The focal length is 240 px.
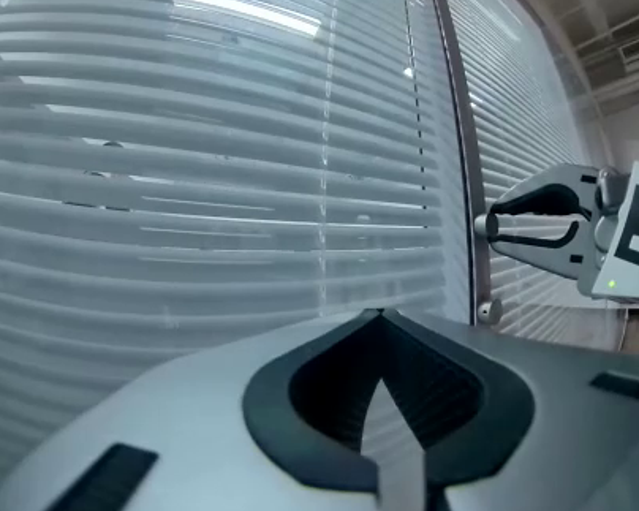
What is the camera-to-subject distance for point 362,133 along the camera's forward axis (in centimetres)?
19.5

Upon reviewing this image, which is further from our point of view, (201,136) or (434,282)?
(434,282)

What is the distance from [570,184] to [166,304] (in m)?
0.328

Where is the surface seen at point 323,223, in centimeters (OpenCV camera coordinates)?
(0.3, -2.4, 18.6)

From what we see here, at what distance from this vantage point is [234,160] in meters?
0.163

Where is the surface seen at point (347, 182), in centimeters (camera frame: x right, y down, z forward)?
(2.2, -6.0, 19.2)

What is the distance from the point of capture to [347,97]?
0.188 meters

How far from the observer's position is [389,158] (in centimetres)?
20.5

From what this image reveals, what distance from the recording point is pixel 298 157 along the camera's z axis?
6.98 inches

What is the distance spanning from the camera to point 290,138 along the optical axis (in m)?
0.174

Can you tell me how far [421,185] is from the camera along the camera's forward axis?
0.216 m

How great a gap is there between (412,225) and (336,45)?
0.656 ft

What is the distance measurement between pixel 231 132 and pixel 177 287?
0.112m

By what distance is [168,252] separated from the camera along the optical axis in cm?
15.2

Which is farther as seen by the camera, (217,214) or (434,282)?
(434,282)

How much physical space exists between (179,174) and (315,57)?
15.6 cm

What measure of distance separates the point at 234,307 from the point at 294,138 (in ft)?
0.432

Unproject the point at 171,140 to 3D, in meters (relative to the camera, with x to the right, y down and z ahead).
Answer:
(-0.106, -0.073, 0.147)

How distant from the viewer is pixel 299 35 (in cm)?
16.8

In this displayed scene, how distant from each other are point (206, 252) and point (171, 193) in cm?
4.5
